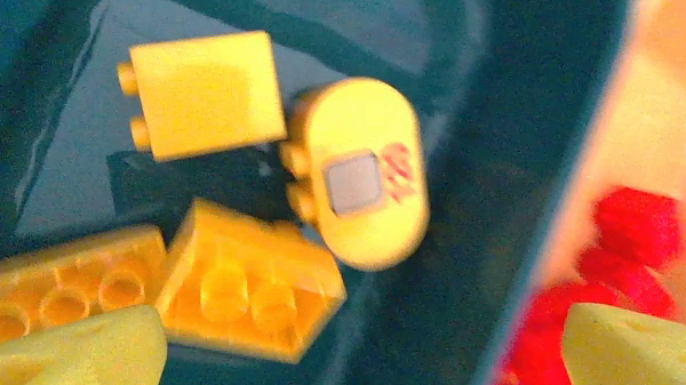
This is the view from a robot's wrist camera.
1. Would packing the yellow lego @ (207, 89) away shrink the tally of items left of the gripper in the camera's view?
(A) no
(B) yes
(B) yes
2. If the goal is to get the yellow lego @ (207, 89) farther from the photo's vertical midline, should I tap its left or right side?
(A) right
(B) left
(A) right
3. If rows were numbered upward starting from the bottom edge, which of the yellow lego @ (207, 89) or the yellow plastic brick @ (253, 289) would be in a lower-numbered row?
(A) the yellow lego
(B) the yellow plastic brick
(B) the yellow plastic brick
